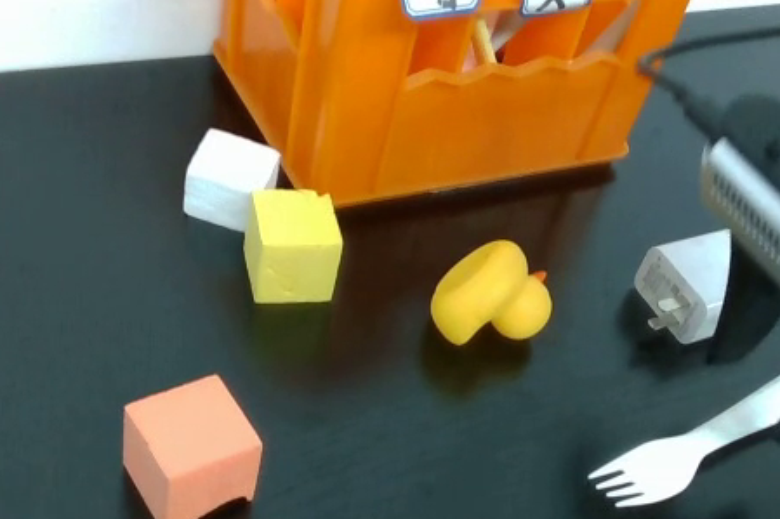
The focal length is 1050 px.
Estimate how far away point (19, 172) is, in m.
0.488
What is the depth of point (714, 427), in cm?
47.8
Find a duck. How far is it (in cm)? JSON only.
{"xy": [489, 292], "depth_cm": 46.2}
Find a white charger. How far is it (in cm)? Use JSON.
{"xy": [685, 285], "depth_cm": 50.0}
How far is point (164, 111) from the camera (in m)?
0.539
